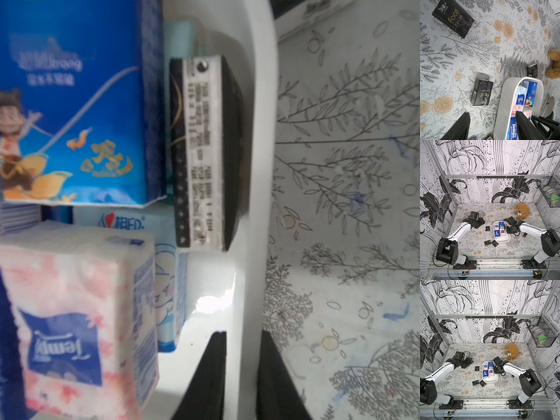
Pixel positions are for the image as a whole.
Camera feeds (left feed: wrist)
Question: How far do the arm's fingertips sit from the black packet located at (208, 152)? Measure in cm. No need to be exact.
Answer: 7 cm.

